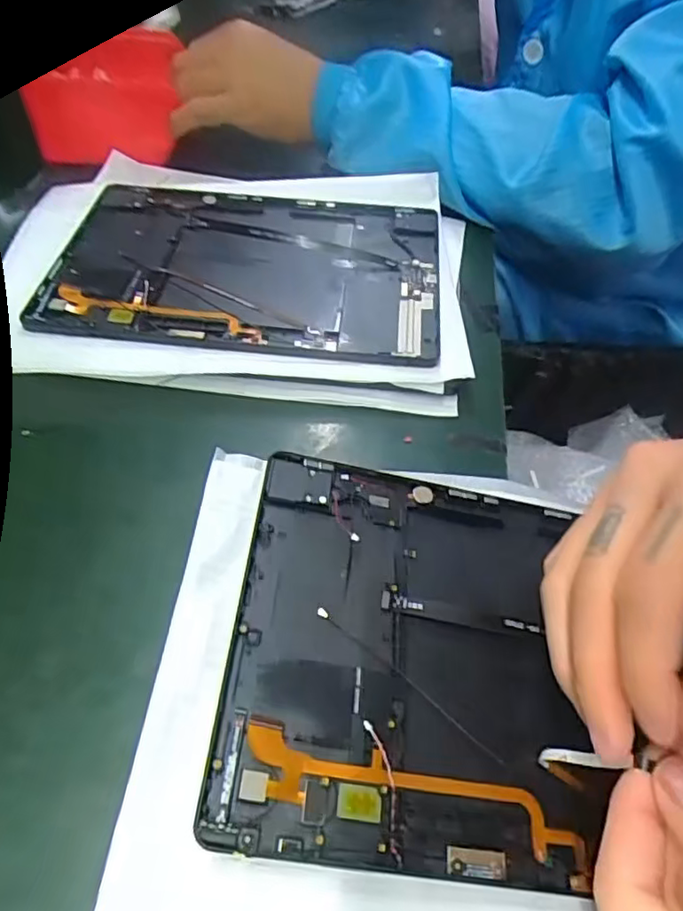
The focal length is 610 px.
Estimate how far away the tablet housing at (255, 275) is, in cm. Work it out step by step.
Opposite edges: (49, 269), (438, 298)
Actual span ~ 24.5 cm
Span in the image = sqrt((438 - 49)**2 + (298 - 269)**2) = 390 px
Depth = focal length * actual span / span in the image = 610 * 24.5 / 390 = 38.3 cm
